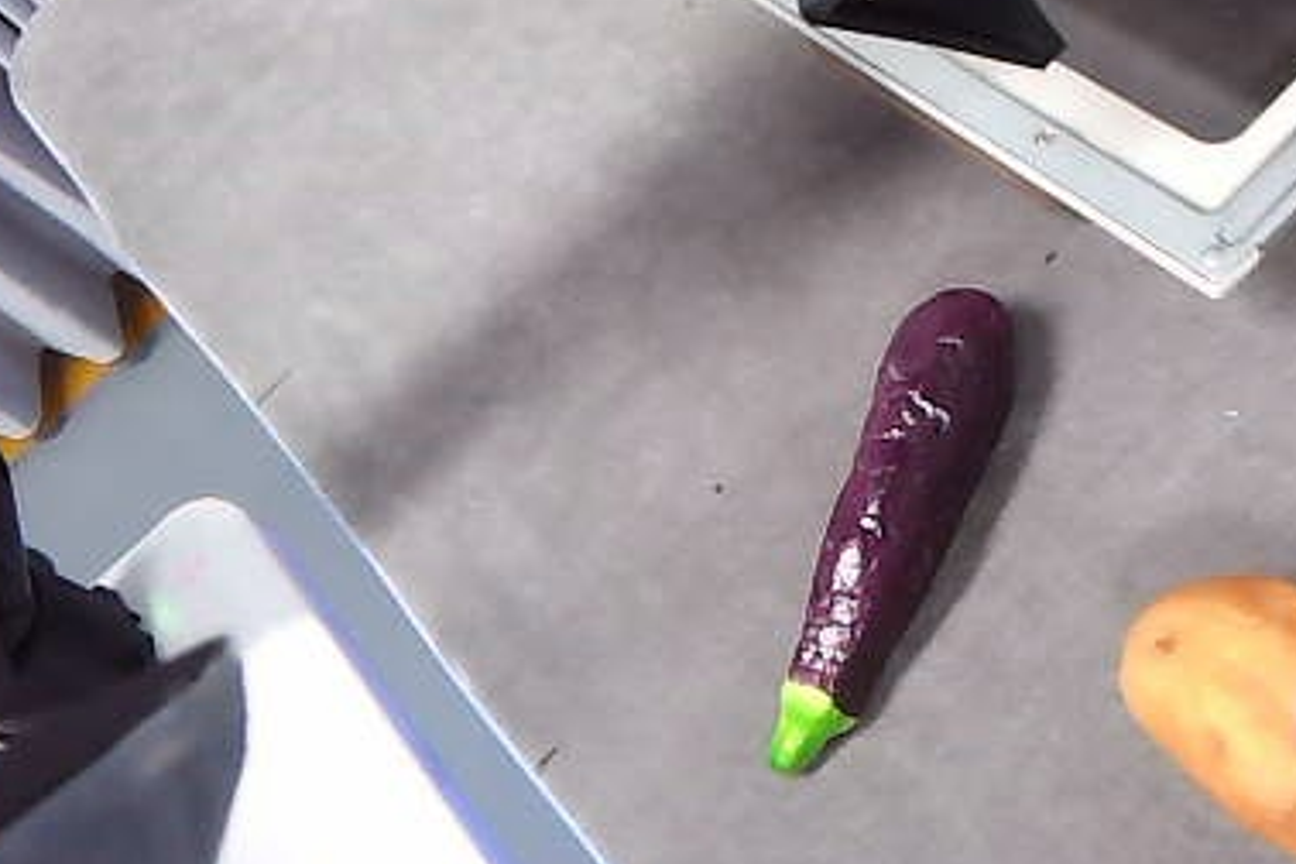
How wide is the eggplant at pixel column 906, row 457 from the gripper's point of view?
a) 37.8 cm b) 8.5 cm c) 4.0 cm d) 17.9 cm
c
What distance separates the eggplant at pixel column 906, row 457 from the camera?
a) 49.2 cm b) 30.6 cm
a
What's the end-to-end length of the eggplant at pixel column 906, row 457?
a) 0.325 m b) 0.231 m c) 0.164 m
c
